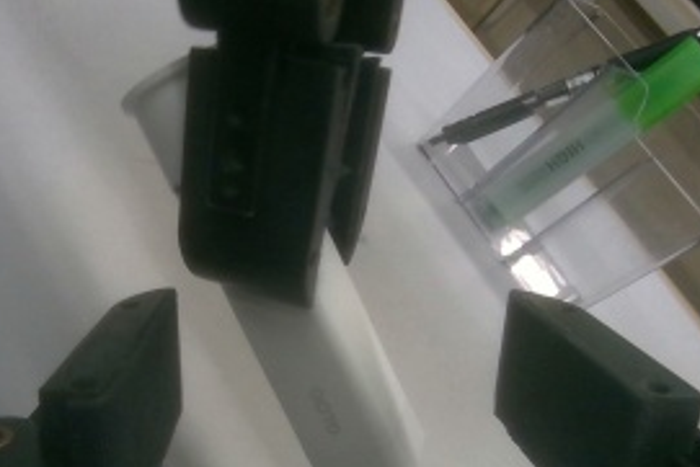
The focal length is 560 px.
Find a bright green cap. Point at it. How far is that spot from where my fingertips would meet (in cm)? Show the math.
Where the fingertips would meet: pixel (332, 321), depth ≈ 11.2 cm
Bright green cap: pixel (685, 70), depth ≈ 25.9 cm
Ahead = object depth - fingertip depth = 25.9 - 11.2 = 14.7 cm
Right of the fingertips ≈ 17.6 cm
Down from the fingertips ≈ -10.8 cm
Straight-line distance = √(ahead² + right² + down²) = √(14.7² + 17.6² + (-10.8)²) = 25.3 cm
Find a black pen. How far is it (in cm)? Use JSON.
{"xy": [515, 109], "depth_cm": 27.9}
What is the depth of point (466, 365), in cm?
23.7
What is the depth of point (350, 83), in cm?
8.2
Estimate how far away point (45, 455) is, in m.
0.07
